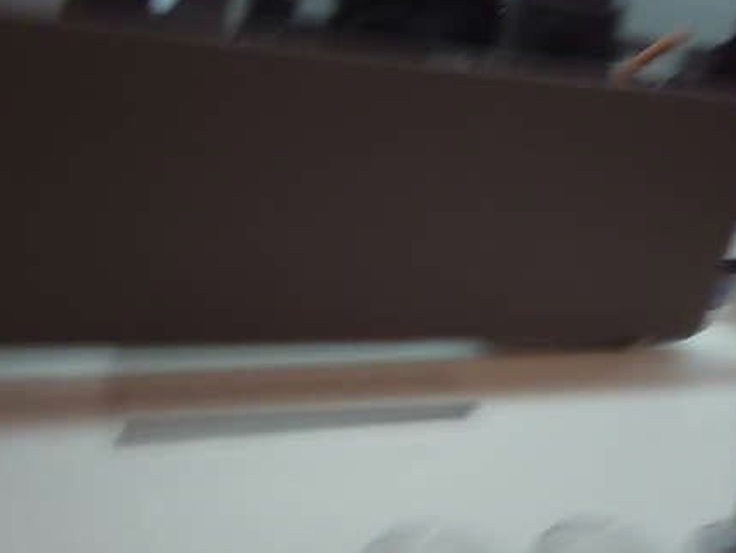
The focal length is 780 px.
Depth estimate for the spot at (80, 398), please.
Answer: It's roughly 75.5 cm from the lens.
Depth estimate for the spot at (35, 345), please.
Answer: It's roughly 82.0 cm from the lens.
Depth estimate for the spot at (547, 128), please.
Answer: It's roughly 90.2 cm from the lens.
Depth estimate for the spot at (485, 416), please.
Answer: It's roughly 82.7 cm from the lens.
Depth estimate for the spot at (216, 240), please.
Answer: It's roughly 83.3 cm from the lens.
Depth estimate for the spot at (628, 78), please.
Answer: It's roughly 92.0 cm from the lens.
